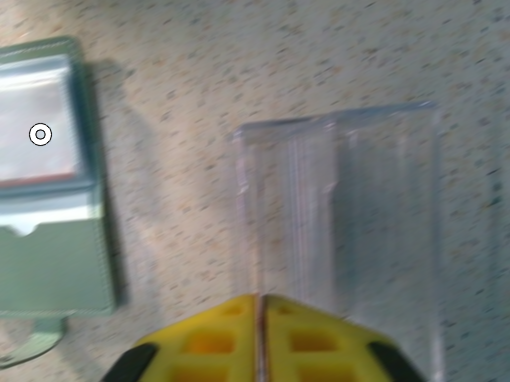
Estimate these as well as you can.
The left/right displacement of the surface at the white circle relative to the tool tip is 5 inches to the left.
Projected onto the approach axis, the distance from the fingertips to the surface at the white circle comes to 4 inches.
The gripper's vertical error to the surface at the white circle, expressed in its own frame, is 1 inch up.
